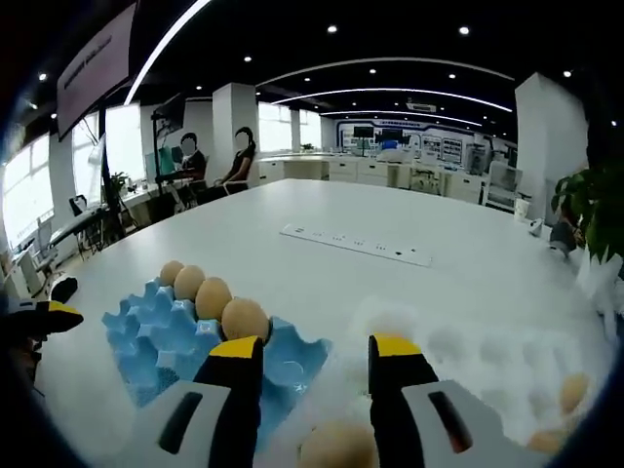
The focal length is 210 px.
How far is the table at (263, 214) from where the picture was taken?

Maybe 53.8 centimetres.

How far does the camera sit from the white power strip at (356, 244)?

I'd say 36.9 centimetres.

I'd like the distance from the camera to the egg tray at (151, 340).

12.4 centimetres, roughly.

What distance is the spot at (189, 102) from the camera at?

Roughly 333.1 centimetres.

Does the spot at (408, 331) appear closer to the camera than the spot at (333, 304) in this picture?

yes

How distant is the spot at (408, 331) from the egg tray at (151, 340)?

Close to 22.6 centimetres.

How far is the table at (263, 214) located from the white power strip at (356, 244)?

Around 28.2 centimetres, point to point.

